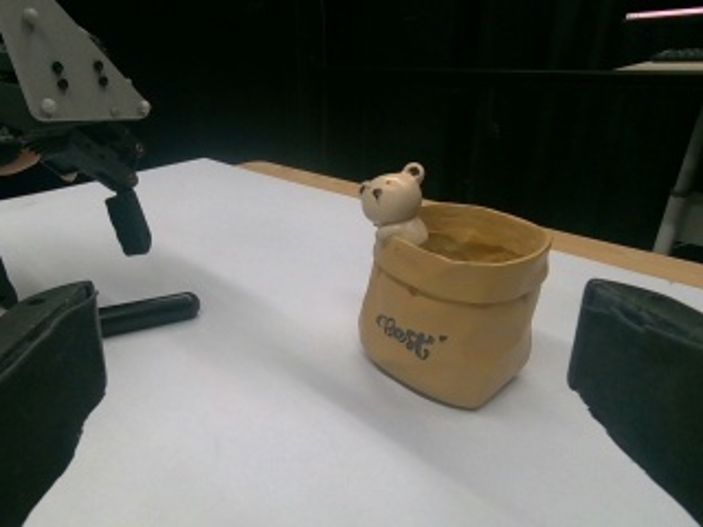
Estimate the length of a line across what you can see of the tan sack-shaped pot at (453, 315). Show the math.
Actual size ≈ 9.7 cm
Edge pixels: (391, 374), (479, 207)
Size in the image = √((479 - 391)² + (374 - 207)²) = 189 px
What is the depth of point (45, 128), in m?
0.229
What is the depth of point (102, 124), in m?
0.273
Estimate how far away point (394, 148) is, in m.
1.640
